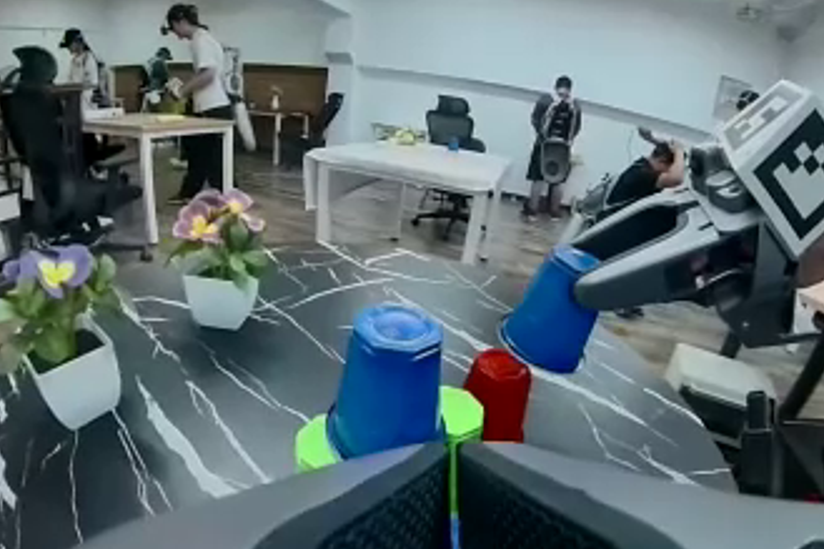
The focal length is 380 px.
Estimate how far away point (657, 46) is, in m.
3.767
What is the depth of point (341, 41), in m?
4.513
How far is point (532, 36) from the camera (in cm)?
406.4
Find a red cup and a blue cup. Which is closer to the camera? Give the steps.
Red cup: pixel (497, 382), depth ≈ 28.8 cm
Blue cup: pixel (547, 332), depth ≈ 25.8 cm
Depths: 25.8 < 28.8
Answer: blue cup
